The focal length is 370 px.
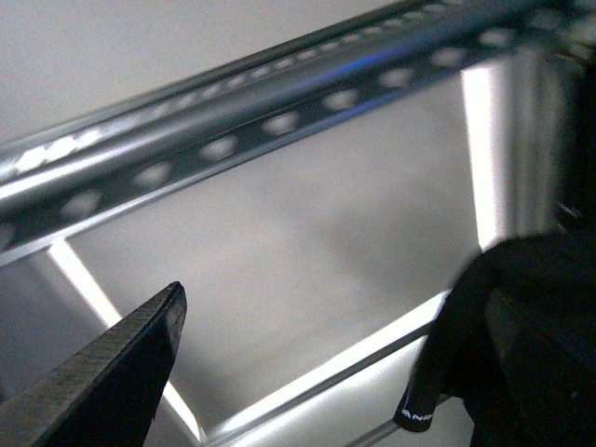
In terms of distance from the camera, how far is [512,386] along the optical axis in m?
0.088

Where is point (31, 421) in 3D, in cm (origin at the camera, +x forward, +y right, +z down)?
(5.6, -4.0, 2.9)

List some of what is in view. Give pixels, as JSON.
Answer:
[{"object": "rail", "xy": [279, 120]}]

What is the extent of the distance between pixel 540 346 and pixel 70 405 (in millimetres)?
92

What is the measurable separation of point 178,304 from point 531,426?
8.8 centimetres

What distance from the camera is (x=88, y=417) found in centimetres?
6.1

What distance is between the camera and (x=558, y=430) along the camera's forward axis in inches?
3.00

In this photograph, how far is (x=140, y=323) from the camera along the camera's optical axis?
0.079 m

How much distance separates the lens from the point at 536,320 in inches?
3.29

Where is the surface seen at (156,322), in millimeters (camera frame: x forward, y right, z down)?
(81, -31, 21)

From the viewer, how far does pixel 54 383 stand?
0.063 meters

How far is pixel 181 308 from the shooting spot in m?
0.094

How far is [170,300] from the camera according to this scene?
89 mm
